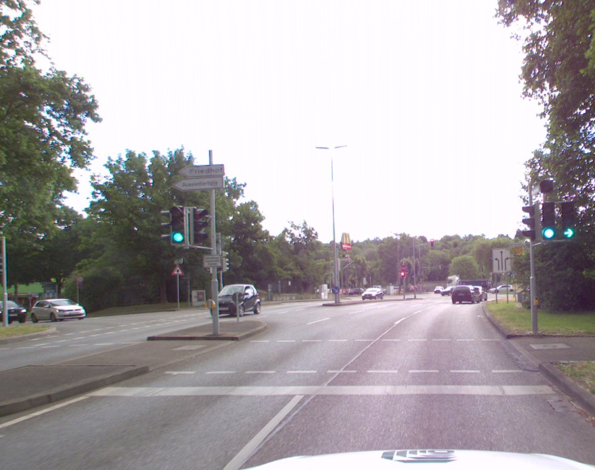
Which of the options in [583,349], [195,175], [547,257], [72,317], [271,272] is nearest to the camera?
[583,349]

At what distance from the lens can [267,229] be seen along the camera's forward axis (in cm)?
5344

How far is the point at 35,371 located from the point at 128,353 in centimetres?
241

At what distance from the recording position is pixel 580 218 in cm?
1693

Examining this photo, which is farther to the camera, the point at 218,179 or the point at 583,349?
the point at 218,179

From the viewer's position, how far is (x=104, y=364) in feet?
31.1

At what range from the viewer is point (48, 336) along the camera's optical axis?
1789 cm

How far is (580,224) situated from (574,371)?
1374 centimetres

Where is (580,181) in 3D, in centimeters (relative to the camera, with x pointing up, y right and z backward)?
(218, 1090, -1551)

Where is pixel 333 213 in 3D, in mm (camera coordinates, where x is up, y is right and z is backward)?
(1495, 2822, -33194)

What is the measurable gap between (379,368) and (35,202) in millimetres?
24021

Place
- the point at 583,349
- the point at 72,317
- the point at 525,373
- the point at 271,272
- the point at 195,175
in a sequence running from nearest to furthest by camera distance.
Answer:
the point at 525,373, the point at 583,349, the point at 195,175, the point at 72,317, the point at 271,272

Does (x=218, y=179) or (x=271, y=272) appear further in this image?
(x=271, y=272)

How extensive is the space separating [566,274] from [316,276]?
40629mm

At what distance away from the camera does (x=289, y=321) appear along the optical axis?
18.5 metres

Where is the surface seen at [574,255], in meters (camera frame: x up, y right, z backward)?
(-0.74, 11.46, -16.46)

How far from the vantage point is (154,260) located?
4346 centimetres

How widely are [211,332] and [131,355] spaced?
11.0ft

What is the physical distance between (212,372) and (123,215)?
38235 mm

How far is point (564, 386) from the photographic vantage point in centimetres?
526

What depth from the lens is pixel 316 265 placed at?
58891 mm

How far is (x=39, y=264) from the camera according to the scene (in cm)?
6272

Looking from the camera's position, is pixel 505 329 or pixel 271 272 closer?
pixel 505 329
